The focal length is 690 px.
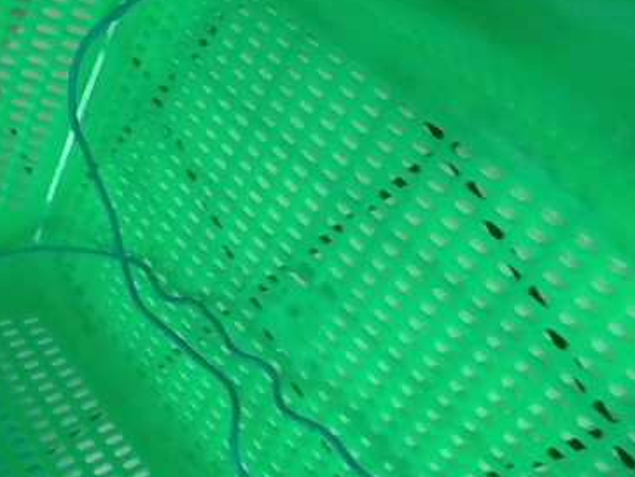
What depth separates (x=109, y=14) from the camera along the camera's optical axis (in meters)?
0.30

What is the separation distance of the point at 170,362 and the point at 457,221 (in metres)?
0.15

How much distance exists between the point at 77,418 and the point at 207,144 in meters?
0.14

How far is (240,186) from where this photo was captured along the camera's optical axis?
0.28m

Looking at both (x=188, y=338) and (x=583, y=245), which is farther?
(x=188, y=338)

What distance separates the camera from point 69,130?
0.33m

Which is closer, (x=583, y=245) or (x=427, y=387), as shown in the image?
(x=583, y=245)

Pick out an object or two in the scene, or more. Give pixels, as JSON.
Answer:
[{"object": "green cable", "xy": [235, 414]}]

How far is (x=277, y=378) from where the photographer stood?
260mm

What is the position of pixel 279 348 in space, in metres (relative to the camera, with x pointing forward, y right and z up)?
(0.266, -0.015, -0.043)

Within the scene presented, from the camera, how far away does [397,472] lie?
9.29 inches

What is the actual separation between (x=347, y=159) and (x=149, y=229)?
108 mm

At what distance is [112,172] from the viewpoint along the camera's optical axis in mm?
320

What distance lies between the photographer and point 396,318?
9.26 inches

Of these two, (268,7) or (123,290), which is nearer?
(268,7)

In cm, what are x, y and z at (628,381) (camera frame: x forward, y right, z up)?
(19.3, 8.7, -4.0)

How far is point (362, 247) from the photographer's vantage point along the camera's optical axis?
0.24 m

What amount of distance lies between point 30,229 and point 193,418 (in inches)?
5.17
